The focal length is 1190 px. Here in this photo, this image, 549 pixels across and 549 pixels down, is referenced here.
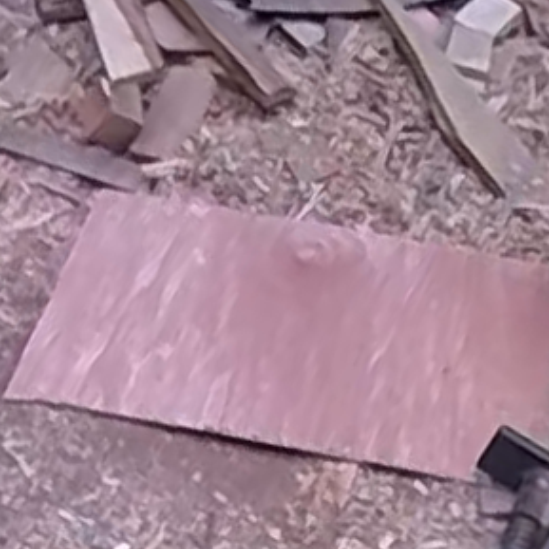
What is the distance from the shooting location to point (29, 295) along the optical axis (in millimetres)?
1037

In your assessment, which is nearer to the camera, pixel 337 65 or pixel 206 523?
pixel 206 523

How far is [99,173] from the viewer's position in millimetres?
1123

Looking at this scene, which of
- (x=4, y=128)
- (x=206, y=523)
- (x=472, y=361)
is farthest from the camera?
(x=4, y=128)

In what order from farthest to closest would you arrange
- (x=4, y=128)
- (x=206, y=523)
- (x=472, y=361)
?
(x=4, y=128) → (x=472, y=361) → (x=206, y=523)

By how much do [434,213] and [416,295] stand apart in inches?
5.47

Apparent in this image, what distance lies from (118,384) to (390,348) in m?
0.220

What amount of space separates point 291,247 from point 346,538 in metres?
0.306

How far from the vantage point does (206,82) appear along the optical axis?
3.872 feet

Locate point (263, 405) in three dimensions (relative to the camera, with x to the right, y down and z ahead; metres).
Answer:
(-0.009, 0.103, 0.931)

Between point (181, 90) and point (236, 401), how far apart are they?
14.73 inches

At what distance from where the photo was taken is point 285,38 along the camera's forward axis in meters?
1.252

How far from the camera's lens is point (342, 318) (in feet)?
3.242

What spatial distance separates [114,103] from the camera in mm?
1156

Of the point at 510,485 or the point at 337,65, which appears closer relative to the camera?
the point at 510,485

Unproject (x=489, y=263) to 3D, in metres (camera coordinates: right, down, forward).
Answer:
(0.193, -0.010, 1.068)

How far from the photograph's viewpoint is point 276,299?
1.011 m

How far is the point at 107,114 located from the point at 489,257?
0.385 metres

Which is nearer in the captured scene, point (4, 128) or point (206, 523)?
point (206, 523)

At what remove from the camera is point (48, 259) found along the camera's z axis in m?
1.063

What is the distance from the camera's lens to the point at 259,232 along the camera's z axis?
1.077 m

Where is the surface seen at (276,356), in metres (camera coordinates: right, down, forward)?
(0.002, 0.066, 0.959)

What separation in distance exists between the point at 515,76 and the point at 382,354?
1.523ft
